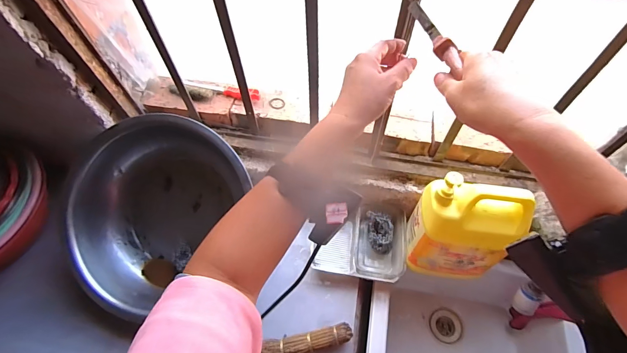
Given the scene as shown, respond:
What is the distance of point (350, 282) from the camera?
2.567ft

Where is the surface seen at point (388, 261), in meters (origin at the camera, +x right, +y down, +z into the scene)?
(0.178, 0.200, 0.812)

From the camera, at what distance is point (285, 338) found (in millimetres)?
703

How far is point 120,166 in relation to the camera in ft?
2.56

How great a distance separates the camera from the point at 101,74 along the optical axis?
2.201ft

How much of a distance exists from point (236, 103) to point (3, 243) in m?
0.59

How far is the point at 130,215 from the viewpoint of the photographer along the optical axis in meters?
0.81

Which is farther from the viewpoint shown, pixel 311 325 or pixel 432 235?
pixel 311 325

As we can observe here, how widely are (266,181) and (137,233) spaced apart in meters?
0.60

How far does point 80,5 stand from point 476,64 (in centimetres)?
67.3

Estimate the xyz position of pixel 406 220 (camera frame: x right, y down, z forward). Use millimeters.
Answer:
(219, 104, 807)

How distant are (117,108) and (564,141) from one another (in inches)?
31.70

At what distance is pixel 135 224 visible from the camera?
81.3 centimetres

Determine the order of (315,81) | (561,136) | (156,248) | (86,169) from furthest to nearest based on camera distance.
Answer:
1. (156,248)
2. (86,169)
3. (315,81)
4. (561,136)

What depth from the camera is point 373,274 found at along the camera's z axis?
2.575 feet

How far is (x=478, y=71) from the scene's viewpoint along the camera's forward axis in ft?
1.02

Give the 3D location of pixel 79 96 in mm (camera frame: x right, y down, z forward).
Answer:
(-455, -156, 667)

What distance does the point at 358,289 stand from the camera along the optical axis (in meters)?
0.78

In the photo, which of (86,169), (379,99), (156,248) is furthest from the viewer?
(156,248)

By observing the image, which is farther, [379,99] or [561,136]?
[379,99]

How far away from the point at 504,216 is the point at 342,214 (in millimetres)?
400

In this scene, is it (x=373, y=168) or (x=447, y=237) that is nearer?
(x=447, y=237)

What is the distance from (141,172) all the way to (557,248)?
0.80 metres
